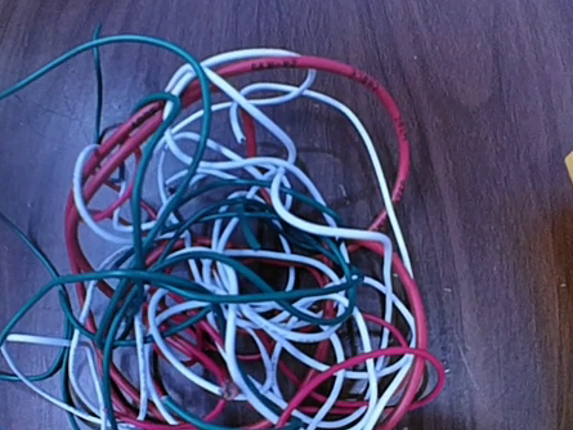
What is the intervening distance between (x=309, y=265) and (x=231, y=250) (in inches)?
0.98

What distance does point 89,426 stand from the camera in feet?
0.429

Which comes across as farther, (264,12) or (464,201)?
(264,12)

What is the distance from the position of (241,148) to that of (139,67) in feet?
0.206

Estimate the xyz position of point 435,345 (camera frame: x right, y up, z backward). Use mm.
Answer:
(49, -41, -131)

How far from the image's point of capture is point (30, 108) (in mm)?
172

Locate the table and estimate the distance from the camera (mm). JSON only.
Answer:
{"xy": [510, 83], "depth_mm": 155}

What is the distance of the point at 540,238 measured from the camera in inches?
5.42

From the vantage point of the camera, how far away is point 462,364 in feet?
0.422

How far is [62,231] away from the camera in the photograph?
0.153 m

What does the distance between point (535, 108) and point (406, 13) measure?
6.6cm

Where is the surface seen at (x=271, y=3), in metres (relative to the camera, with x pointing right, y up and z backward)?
(-0.006, 0.092, -0.175)

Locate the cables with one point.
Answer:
[238,276]

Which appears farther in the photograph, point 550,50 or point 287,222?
point 550,50

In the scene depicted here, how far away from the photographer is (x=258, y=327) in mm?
114

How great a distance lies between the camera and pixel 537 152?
147mm

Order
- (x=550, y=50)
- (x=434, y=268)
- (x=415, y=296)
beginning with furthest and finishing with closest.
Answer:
(x=550, y=50), (x=434, y=268), (x=415, y=296)

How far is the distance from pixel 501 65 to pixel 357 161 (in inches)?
3.05

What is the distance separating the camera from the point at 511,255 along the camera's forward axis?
0.137 metres
